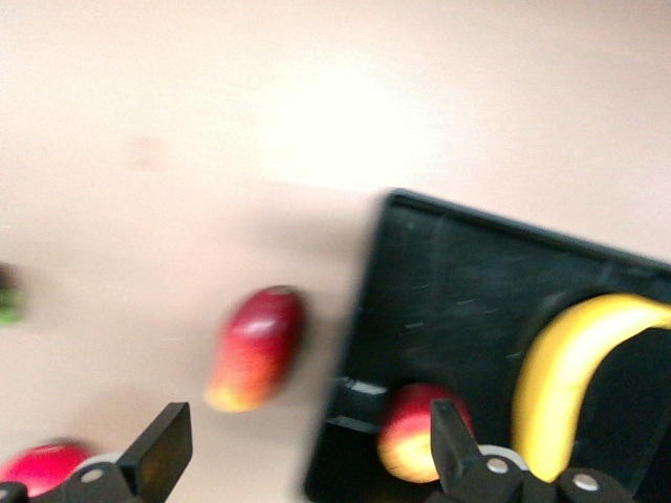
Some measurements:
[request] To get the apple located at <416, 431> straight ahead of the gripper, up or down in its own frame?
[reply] down
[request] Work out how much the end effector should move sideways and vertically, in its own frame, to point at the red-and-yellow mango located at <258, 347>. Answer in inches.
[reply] left 2.1 in, down 1.0 in
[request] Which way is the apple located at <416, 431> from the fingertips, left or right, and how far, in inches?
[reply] right 2.8 in
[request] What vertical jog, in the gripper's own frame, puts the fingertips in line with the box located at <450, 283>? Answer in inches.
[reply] up 0.8 in
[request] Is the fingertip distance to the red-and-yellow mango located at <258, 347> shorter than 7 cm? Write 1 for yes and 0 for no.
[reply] 0
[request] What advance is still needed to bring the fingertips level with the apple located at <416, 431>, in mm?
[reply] 150 mm
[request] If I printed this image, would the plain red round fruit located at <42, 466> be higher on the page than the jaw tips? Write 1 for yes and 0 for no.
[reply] 0
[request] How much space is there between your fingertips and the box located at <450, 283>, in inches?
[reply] 8.9 in
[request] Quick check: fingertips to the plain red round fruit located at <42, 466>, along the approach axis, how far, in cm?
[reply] 20.1 cm
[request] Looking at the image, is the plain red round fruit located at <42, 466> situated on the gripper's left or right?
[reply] left
